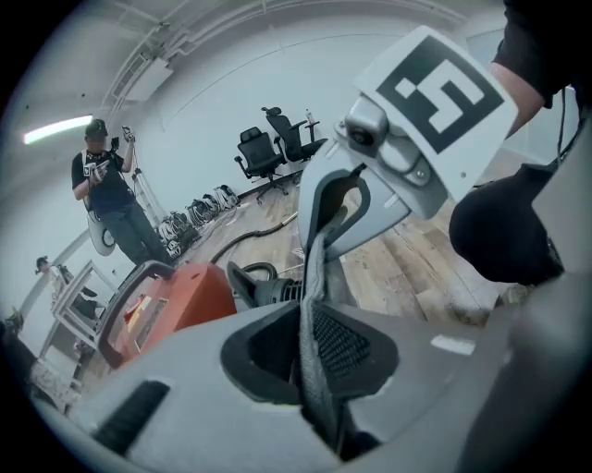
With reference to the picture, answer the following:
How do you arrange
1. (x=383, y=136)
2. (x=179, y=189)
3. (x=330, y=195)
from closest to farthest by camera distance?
(x=383, y=136), (x=330, y=195), (x=179, y=189)

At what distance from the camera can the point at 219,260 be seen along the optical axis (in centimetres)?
104.1

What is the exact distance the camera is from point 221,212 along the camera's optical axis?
2.351 m

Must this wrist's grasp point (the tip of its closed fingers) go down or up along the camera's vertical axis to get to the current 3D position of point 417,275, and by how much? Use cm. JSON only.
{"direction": "down", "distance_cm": 11.1}

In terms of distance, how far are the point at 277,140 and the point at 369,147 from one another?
2006mm

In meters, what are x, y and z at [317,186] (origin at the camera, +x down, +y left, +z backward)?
(-0.045, -0.016, -0.131)

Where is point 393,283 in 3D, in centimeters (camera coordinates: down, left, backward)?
(19.0, -34.4, -44.9)

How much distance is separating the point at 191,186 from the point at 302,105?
2.651m

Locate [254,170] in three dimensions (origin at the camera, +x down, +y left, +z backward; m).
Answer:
(-0.768, 0.569, -1.599)

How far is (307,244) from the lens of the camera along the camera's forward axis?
0.501 feet

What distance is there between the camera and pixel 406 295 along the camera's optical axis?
0.394 metres

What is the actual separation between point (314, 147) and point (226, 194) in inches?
67.93

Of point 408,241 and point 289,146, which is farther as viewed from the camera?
point 289,146

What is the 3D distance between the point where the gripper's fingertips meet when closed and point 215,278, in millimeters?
104

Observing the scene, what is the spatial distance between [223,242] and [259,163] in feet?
3.478

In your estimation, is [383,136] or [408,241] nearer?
[383,136]

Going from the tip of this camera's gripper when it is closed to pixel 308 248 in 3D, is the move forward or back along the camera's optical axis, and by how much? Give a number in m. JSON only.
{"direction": "forward", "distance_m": 0.044}

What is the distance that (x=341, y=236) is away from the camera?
129mm

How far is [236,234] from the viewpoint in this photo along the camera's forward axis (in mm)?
1325

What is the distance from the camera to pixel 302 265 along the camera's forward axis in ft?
2.264

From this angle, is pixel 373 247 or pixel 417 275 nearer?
pixel 417 275

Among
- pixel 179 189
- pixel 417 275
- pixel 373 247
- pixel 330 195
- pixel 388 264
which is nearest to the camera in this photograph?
pixel 330 195

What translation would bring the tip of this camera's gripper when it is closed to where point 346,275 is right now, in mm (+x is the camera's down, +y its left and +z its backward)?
(129, -182, -447)

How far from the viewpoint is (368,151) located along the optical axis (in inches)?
3.62

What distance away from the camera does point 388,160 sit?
8.3 cm

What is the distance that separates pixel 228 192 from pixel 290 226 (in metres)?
1.964

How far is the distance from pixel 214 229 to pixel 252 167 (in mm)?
981
